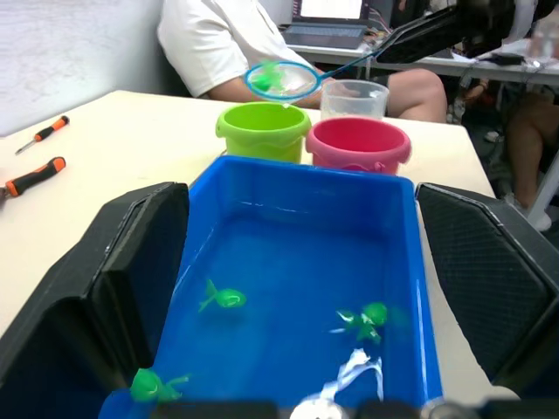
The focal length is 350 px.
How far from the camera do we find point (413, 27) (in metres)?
0.329

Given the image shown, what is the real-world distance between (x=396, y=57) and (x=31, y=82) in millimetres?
635

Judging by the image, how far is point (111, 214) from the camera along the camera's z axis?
6.9 cm

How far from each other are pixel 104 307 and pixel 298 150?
356 millimetres

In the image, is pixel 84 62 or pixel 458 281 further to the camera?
pixel 84 62

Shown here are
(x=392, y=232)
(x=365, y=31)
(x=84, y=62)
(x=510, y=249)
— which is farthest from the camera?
(x=365, y=31)

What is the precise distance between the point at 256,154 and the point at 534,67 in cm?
108.6

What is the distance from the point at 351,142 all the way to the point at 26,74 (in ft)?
1.957

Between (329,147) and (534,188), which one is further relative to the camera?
(534,188)

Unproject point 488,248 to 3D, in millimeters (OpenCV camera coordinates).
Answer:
(43, 8, 68)

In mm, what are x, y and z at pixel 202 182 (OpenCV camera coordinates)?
(-65, -23, 301)

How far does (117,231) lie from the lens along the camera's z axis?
0.211 ft

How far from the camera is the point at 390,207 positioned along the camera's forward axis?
12.41 inches

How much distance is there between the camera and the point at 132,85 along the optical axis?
0.837m

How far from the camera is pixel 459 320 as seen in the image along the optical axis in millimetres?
78

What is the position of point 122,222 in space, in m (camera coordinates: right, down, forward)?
(-0.030, 0.003, 0.067)

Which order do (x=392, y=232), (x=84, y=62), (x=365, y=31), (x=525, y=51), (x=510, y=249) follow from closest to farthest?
(x=510, y=249)
(x=392, y=232)
(x=84, y=62)
(x=525, y=51)
(x=365, y=31)

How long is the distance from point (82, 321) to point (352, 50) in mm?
1292

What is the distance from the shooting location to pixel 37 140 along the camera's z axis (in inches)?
22.07

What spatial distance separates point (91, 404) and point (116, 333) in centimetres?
1.4

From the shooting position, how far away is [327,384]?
214mm

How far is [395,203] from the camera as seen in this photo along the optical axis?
30.8cm

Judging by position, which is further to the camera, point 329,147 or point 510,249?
point 329,147
